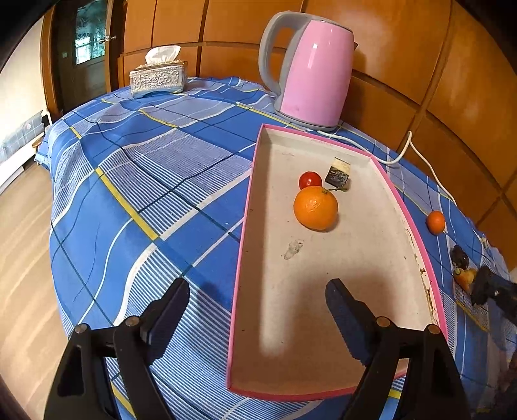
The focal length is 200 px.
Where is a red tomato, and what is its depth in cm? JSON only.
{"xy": [310, 180], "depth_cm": 19.7}
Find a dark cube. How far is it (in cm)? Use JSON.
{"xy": [338, 174], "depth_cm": 21.5}
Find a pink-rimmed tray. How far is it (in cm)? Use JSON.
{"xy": [326, 275], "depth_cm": 15.3}
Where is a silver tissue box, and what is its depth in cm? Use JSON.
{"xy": [158, 79], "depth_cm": 39.9}
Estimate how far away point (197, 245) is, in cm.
15.2
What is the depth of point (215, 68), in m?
0.56
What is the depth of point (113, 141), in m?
0.24
